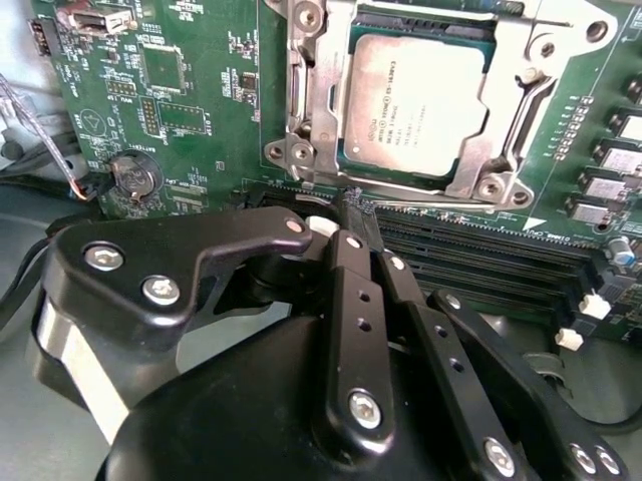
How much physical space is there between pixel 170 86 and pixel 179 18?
2.6 cm

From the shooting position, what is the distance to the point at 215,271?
3.61 inches

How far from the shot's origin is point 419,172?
5.73 inches

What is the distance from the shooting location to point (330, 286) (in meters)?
0.097

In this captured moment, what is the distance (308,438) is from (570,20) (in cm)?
12.5

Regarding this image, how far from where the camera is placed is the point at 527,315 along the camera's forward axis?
177mm

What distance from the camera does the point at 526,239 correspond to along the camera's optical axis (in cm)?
15.4

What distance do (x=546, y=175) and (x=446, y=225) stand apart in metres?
0.039

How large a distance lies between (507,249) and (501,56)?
7.4 centimetres

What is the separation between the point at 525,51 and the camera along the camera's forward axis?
0.368 ft

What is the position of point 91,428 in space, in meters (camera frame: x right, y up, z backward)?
(-0.079, -0.066, -0.135)

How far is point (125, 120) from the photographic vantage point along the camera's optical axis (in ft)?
0.551

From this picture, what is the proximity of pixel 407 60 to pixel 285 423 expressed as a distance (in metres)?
0.105

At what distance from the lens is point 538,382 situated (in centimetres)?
9.6

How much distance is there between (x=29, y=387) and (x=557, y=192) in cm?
20.5

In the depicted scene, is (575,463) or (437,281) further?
(437,281)

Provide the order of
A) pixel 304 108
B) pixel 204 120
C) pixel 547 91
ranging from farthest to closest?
pixel 204 120 → pixel 304 108 → pixel 547 91

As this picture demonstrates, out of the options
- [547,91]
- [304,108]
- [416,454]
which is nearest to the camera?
[416,454]

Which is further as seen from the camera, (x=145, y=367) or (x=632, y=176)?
(x=632, y=176)

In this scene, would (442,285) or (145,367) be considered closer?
(145,367)

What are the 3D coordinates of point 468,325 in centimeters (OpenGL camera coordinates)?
(4.1, -2.4, -10.9)

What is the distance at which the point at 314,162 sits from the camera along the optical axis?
0.151 metres

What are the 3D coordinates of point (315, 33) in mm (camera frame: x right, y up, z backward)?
(-1, 64, -123)
